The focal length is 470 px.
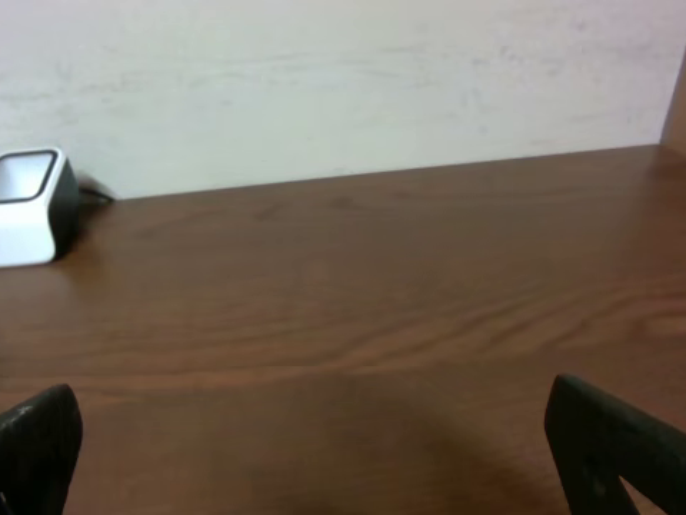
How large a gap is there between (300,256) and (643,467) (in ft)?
1.27

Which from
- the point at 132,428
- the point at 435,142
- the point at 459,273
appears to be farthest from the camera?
the point at 435,142

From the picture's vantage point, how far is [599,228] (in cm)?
47.9

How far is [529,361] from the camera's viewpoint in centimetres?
33.0

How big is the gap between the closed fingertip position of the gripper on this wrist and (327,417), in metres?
0.21

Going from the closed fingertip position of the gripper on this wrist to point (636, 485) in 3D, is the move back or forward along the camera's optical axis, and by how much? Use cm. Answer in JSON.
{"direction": "back", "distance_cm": 1.9}

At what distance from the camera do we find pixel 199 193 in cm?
58.9

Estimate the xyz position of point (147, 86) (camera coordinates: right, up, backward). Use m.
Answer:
(-0.226, 0.198, -0.516)

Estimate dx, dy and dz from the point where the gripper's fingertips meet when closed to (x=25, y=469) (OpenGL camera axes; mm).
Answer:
(-44, -1, 23)

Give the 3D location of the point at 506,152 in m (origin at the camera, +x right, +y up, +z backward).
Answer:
(0.216, 0.140, -0.637)

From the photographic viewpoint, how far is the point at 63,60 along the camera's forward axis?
0.49m

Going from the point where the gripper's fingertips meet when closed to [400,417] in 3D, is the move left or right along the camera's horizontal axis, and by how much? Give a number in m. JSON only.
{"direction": "right", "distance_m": 0.044}

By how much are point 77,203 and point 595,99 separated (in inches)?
25.82

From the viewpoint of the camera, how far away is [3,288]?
0.42 metres

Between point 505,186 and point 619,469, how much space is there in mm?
523

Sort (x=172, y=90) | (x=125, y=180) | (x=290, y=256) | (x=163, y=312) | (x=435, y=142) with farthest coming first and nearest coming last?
(x=435, y=142), (x=125, y=180), (x=172, y=90), (x=290, y=256), (x=163, y=312)

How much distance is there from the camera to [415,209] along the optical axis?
526mm

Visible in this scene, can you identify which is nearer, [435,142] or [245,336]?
[245,336]

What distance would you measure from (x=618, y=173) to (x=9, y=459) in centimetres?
65.9

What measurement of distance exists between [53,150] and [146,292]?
218 mm

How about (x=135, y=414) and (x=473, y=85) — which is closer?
(x=135, y=414)

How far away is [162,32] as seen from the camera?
0.49 meters

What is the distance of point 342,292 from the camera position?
400 millimetres

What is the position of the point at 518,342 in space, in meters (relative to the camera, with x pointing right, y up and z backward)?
(0.125, -0.061, -0.345)

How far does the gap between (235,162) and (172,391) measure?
1.130ft

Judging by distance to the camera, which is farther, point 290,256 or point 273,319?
point 290,256

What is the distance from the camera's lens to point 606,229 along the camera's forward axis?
0.48 metres
